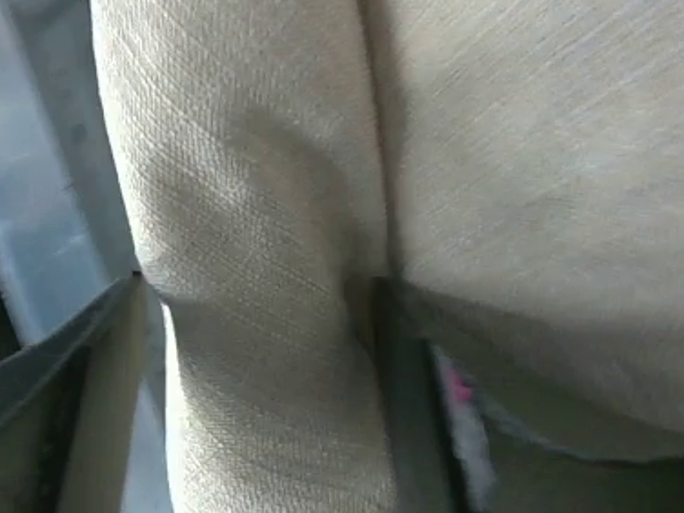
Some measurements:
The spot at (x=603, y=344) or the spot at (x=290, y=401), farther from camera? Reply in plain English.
That's the spot at (x=290, y=401).
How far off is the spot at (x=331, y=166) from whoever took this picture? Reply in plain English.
Approximately 13.7 cm.
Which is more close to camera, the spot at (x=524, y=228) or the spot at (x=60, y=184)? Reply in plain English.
The spot at (x=524, y=228) is closer to the camera.
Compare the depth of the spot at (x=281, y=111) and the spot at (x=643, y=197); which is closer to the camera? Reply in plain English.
The spot at (x=643, y=197) is nearer.
